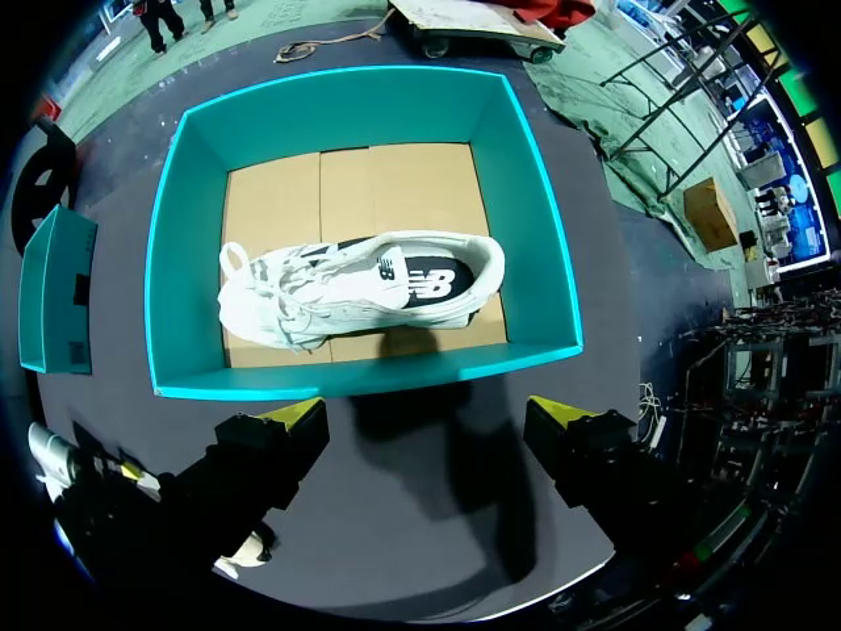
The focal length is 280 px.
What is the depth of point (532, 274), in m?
0.261
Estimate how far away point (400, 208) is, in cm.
33.0
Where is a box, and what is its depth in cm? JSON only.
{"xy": [305, 118], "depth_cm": 25.2}
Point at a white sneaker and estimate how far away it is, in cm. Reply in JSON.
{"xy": [293, 296], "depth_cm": 22.3}
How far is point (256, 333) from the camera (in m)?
0.247
